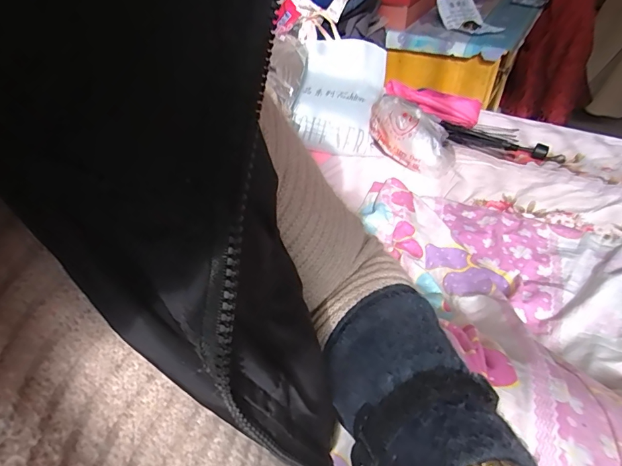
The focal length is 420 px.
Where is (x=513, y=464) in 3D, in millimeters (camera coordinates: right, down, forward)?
(85, 98, 179)

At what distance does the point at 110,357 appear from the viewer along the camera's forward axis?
0.455ft

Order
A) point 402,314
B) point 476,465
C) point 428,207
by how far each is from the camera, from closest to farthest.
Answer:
point 476,465, point 402,314, point 428,207

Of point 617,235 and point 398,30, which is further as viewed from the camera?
point 398,30

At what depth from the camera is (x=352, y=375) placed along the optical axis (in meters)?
0.251

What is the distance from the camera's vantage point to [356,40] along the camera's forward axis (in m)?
1.015

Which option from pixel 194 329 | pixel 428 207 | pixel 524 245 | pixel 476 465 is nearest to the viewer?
pixel 194 329

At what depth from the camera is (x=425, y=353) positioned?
0.237 metres

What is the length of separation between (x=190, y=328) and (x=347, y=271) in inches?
7.09

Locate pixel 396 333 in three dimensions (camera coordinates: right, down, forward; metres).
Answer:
(0.051, 0.060, 0.253)

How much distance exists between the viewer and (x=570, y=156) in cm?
103.8

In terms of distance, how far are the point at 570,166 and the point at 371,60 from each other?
1.764 feet

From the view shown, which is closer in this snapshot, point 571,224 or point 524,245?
point 524,245

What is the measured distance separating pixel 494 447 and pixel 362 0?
3.728ft

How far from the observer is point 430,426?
0.200m

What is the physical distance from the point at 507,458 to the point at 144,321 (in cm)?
15.9

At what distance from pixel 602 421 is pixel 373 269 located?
0.286 meters

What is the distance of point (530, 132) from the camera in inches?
44.83

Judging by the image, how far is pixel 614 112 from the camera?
7.344 ft

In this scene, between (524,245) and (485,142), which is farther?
(485,142)

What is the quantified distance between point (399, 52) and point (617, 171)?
707mm

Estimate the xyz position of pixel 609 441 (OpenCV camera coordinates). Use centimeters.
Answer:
(26.5, 18.6, 37.9)

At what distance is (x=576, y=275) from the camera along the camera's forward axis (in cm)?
72.5
